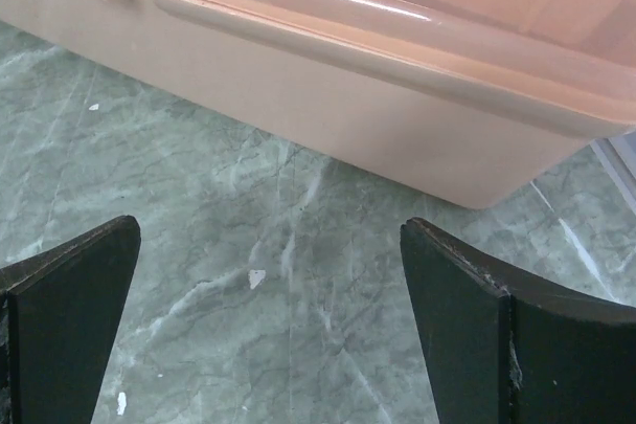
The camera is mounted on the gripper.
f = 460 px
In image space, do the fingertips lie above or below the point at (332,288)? The fingertips appear above the point at (332,288) in the photo.
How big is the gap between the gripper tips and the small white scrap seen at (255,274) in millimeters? Distance is 68 mm.
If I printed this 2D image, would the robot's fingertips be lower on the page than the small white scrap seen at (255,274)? No.
